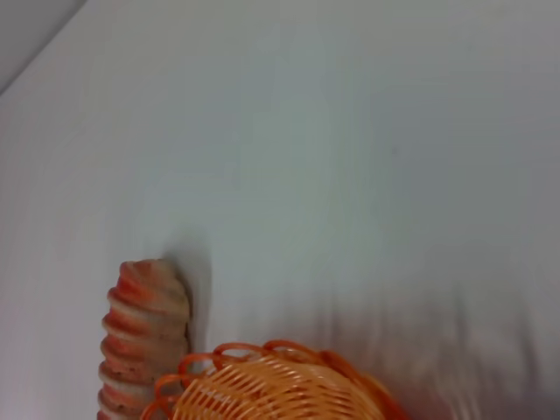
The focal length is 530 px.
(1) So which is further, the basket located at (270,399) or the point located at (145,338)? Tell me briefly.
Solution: The point located at (145,338) sits farther back.
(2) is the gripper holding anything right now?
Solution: nothing that can be seen
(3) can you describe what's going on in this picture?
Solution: it's a slightly blurry view of a mostly bare, pale grey-white surface. an orange woven basket is partly in view at the bottom, with a ridged tan and reddish object beside it on the left.
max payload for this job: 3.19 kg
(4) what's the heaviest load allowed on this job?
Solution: the max payload is 3.19 kg.
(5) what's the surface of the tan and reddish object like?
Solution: it has a row of rounded ridges running across it, with reddish patches.
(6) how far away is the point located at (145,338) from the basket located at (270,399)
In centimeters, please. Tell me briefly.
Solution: Just about 11.9 cm.
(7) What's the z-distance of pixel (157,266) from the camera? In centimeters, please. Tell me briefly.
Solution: That's 33.1 cm.
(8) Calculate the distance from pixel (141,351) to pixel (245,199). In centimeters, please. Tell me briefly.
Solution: It's about 11.0 cm.
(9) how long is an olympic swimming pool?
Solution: an olympic swimming pool is 50 metres long.
